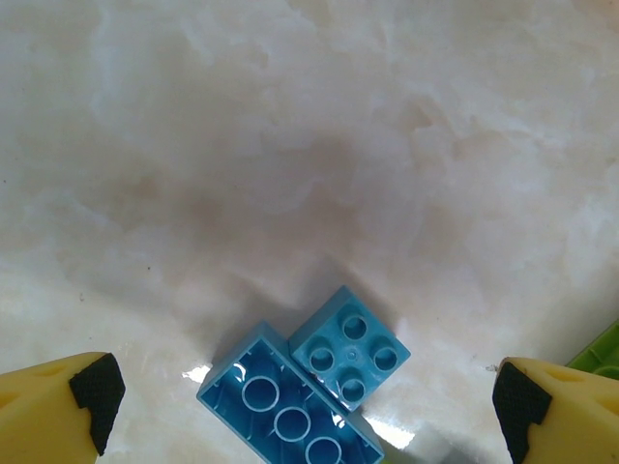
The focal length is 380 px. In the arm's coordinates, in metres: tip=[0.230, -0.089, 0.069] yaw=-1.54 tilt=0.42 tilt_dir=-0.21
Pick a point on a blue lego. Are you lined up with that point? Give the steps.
Blue lego: pixel (344, 347)
Where the gripper would land: (290, 313)
Gap right in the picture ≈ 0.019 m
Gap up in the picture ≈ -0.008 m
Picture right, in the arm's axes = (cos(yaw), sin(yaw)) = (cos(-1.54), sin(-1.54)) = (0.031, -1.000)
Picture up, in the arm's axes = (-sin(yaw), cos(yaw)) = (1.000, 0.031)
Move = gap right × picture right + gap up × picture up = 0.019 × (0.031, -1.000) + (-0.008) × (1.000, 0.031) = (-0.007, -0.019) m
New position = tip + move = (0.230, -0.089) + (-0.007, -0.019) = (0.223, -0.108) m
Distance to move = √((-0.007)² + (-0.019)²) = 0.02025 m
Lined up (within 0.02 m)? 0.02025 ≥ 0.02, so no
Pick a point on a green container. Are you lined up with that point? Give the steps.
Green container: pixel (598, 358)
Where the gripper would land: (290, 313)
Gap right in the picture ≈ 0.128 m
Gap up in the picture ≈ -0.020 m
Picture right, in the arm's axes = (cos(yaw), sin(yaw)) = (cos(-1.54), sin(-1.54)) = (0.031, -1.000)
Picture up, in the arm's axes = (-sin(yaw), cos(yaw)) = (1.000, 0.031)
Move = gap right × picture right + gap up × picture up = 0.128 × (0.031, -1.000) + (-0.020) × (1.000, 0.031) = (-0.016, -0.129) m
New position = tip + move = (0.230, -0.089) + (-0.016, -0.129) = (0.214, -0.218) m
Distance to move = √((-0.016)² + (-0.129)²) = 0.130 m
Lined up (within 0.02 m)? 0.130 ≥ 0.02, so no
